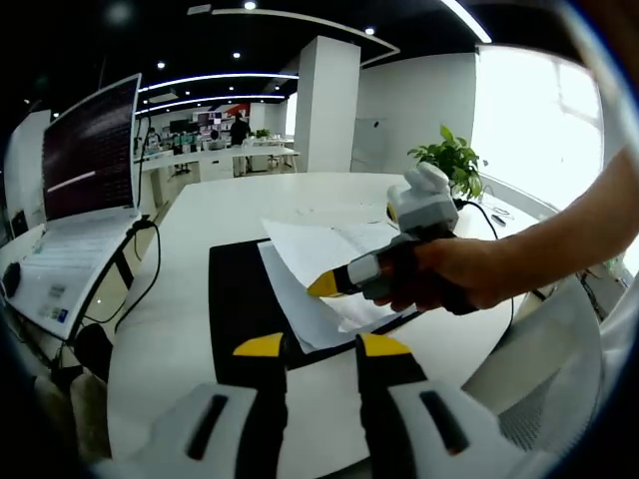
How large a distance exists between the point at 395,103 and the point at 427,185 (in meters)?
3.590

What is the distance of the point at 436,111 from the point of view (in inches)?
86.53

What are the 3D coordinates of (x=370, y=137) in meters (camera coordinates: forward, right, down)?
(3.364, 0.873, -1.818)

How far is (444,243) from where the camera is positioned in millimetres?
163

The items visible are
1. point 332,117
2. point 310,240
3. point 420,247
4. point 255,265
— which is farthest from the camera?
point 332,117

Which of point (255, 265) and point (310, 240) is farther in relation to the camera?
point (310, 240)

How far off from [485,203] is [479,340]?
1.322m

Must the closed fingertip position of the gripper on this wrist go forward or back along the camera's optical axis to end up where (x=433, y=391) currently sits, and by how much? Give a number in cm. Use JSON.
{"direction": "back", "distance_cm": 6.6}

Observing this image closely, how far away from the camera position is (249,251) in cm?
43.0

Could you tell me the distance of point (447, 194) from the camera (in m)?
0.179

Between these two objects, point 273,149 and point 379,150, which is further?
point 379,150

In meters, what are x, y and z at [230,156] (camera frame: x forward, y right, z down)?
(2.078, -1.034, -0.936)

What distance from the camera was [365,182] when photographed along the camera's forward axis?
1107 millimetres

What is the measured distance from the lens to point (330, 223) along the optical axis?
0.587m

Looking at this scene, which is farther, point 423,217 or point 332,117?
point 332,117

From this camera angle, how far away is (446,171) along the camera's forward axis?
81.0 cm

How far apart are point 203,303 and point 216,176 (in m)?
2.212

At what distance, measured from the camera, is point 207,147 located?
11.057 feet

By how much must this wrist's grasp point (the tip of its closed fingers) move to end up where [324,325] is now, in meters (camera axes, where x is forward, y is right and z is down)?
(0.159, 0.001, 0.062)

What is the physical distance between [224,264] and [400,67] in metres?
3.963

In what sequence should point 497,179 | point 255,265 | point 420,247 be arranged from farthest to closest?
point 497,179 > point 255,265 > point 420,247

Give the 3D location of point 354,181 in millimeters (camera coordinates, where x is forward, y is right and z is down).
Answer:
(1106, 180, -316)

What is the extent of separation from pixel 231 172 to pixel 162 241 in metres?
1.982

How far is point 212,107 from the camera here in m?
5.157

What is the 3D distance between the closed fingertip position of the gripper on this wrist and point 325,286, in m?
0.116

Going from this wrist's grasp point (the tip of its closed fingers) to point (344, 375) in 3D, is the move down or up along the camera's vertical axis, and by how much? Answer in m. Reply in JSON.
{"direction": "down", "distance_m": 0.104}

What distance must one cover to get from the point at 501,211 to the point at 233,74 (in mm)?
5497
